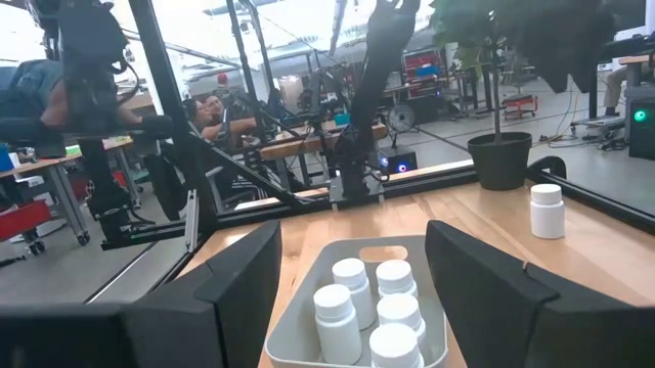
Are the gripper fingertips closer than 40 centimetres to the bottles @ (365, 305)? yes
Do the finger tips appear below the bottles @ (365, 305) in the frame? no
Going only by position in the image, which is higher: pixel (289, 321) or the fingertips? the fingertips
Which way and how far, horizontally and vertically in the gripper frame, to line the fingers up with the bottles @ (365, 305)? 3.1 centimetres to the right / 19.7 centimetres down
